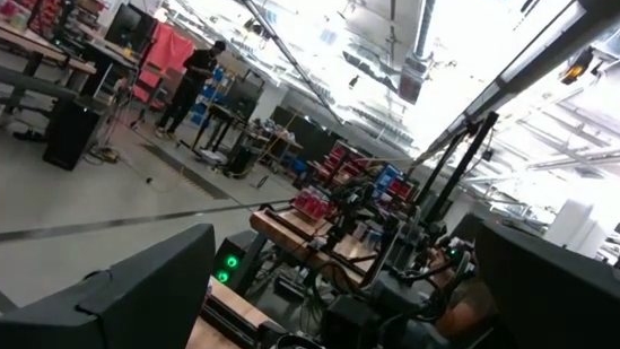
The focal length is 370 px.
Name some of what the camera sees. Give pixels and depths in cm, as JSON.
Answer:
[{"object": "ceiling", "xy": [404, 26], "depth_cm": 417.0}]

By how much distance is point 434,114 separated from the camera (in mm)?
5122

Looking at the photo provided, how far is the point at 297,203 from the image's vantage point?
2391 mm

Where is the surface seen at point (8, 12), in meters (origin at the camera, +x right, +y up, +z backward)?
(-2.461, 1.317, -3.001)

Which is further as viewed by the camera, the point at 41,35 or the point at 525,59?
the point at 41,35

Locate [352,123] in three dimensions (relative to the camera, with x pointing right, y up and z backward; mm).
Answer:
(645, 764, -5526)

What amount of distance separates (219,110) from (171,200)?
2211 mm

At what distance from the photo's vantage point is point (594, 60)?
2760mm

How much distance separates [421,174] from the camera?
5.04 metres

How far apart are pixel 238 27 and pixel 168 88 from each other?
1408 mm

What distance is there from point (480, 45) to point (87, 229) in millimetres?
3631

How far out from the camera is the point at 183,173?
4952 mm

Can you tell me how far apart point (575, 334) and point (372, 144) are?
5.50 meters

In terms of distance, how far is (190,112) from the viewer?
5839 mm

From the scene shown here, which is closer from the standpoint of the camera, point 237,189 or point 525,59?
point 525,59

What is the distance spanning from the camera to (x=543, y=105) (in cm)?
351.4

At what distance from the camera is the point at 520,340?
0.282ft

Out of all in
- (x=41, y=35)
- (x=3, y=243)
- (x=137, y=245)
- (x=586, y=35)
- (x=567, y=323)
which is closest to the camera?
(x=567, y=323)
